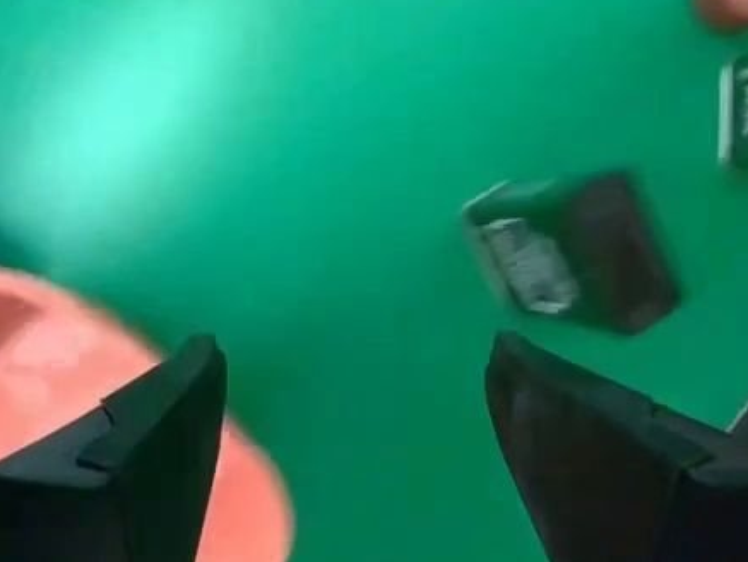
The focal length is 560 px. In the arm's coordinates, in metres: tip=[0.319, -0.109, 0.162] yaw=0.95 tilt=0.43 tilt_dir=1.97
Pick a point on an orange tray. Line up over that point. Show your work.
Orange tray: at (9, 364)
Going straight down, the gripper lands at: (248, 311)
Gap right in the image ~ -0.104 m
Gap up in the image ~ -0.021 m
Image right, in the arm's axes = (cos(yaw), sin(yaw)) = (cos(0.95), sin(0.95)) = (0.582, 0.813)
Image up, in the arm's axes = (-sin(yaw), cos(yaw)) = (-0.813, 0.582)
Move = gap right * image right + gap up * image up = -0.104 * (0.582, 0.813) + (-0.021) * (-0.813, 0.582) = (-0.043, -0.097) m
Goal = tip + move = (0.319, -0.109) + (-0.043, -0.097) = (0.276, -0.206) m
Length of the move = sqrt((-0.043)**2 + (-0.097)**2) = 0.106 m
Lined up already (within 0.02 m)? 0.106 >= 0.02, so no
